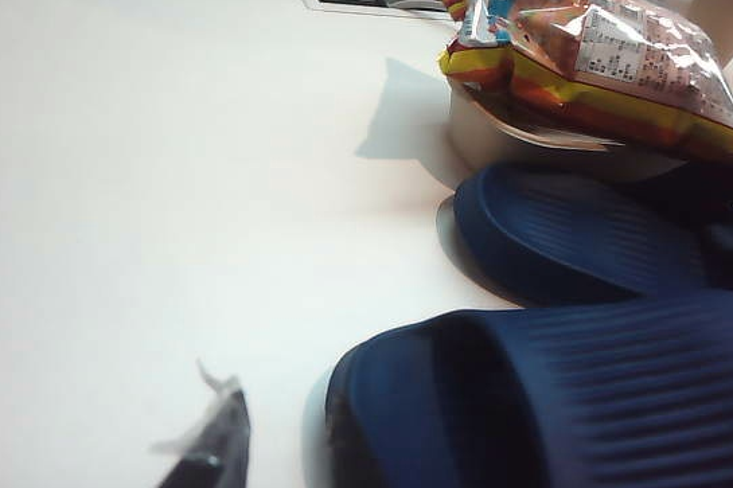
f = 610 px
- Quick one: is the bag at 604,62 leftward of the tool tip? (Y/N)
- N.
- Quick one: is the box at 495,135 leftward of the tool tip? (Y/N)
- N.
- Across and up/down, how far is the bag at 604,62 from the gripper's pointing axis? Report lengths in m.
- Right 0.14 metres / down 0.03 metres.
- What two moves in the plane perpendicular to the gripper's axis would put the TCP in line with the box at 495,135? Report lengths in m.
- Right 0.09 metres / down 0.07 metres.
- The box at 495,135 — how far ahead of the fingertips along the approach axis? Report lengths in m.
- About 0.24 metres.
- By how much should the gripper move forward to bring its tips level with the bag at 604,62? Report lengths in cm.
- About 24 centimetres.
